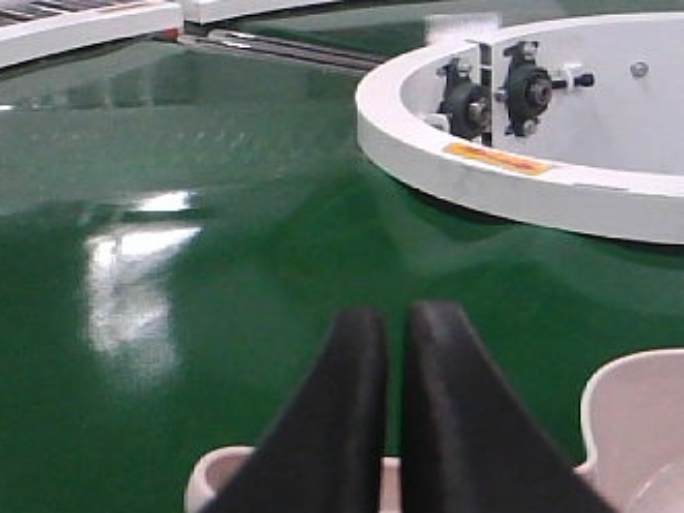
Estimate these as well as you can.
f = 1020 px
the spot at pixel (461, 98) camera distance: 98.8cm.
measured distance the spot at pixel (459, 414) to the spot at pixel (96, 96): 100.8cm.
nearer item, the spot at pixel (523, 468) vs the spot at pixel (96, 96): The spot at pixel (523, 468).
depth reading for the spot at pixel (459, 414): 9.5cm.
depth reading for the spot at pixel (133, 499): 42.8cm.
